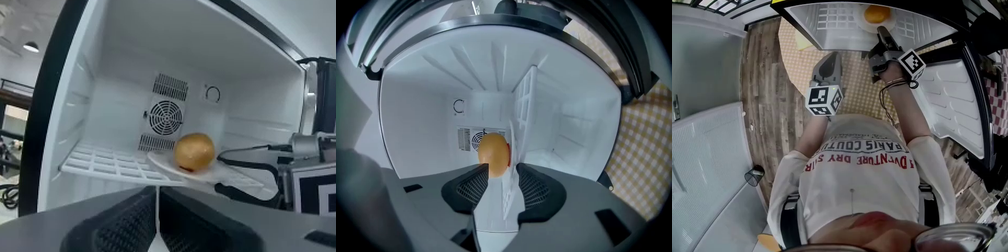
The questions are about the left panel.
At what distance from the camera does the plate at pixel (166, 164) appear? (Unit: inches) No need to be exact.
about 10 in
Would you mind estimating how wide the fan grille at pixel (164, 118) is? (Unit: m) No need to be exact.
about 0.08 m
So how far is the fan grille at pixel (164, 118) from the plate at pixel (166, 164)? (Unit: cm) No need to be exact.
about 14 cm
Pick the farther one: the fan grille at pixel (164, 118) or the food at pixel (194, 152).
the fan grille
